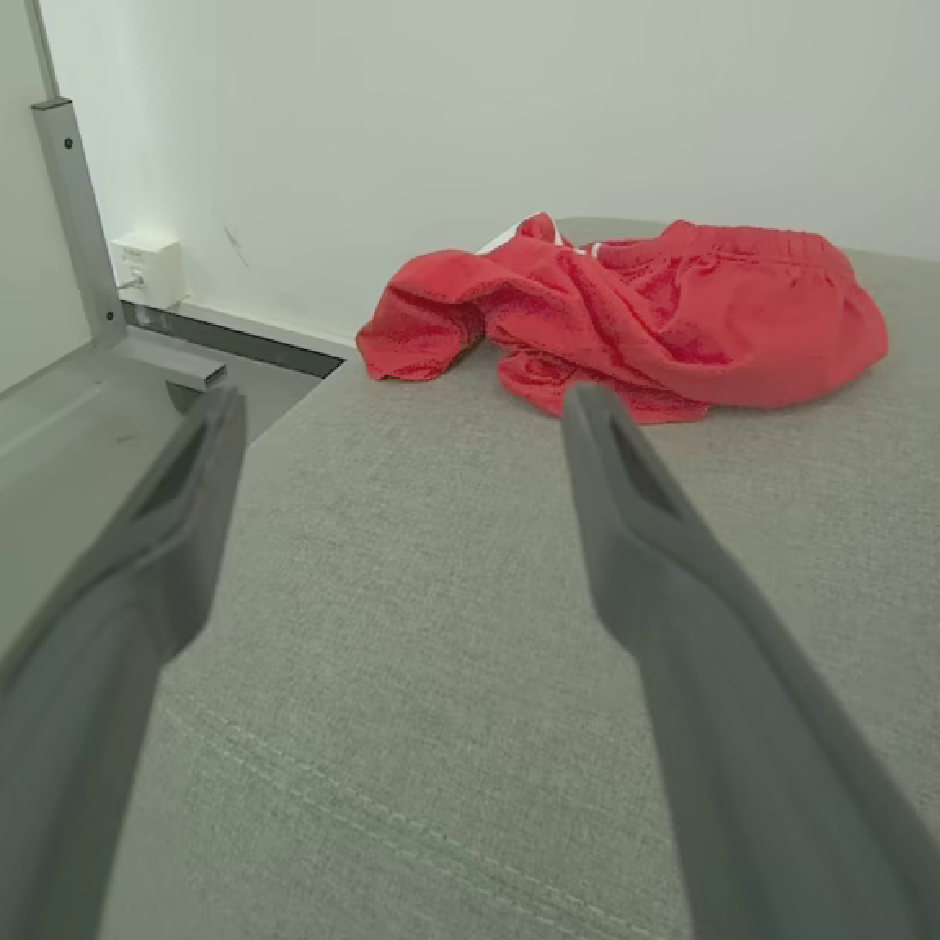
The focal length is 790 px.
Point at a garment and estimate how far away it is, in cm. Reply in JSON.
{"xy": [700, 317], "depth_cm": 34.9}
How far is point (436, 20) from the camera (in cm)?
77.6
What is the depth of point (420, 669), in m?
0.283
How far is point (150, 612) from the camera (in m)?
0.078
